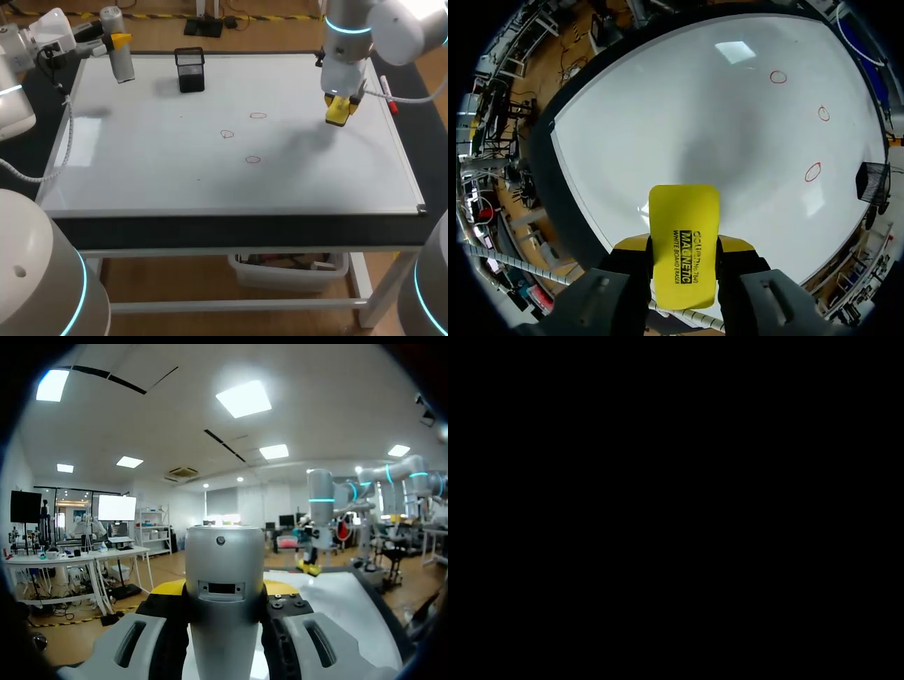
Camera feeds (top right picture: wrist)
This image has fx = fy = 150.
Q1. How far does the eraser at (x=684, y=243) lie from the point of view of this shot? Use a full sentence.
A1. From the viewpoint of this photo, the eraser at (x=684, y=243) is 86 millimetres away.

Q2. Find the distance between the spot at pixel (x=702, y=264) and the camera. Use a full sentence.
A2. Measured from the camera, the spot at pixel (x=702, y=264) is 84 millimetres away.

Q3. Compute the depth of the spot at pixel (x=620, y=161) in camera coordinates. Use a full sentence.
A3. The camera sees the spot at pixel (x=620, y=161) at a depth of 193 millimetres.

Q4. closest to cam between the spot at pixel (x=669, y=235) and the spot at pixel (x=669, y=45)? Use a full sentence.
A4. Of the spot at pixel (x=669, y=235) and the spot at pixel (x=669, y=45), the one in front from the camera's view is the spot at pixel (x=669, y=235).

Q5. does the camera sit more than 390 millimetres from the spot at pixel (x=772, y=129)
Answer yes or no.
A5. No

